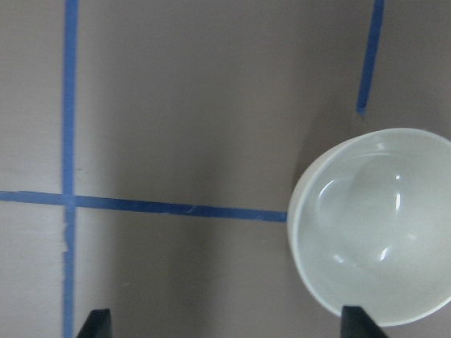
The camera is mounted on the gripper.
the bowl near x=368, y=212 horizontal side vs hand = right
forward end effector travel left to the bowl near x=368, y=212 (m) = 0.214
